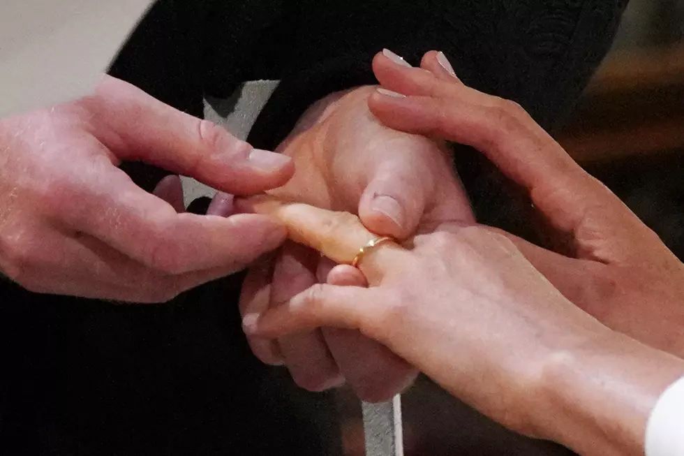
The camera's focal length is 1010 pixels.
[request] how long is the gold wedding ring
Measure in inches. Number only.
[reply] 0.7
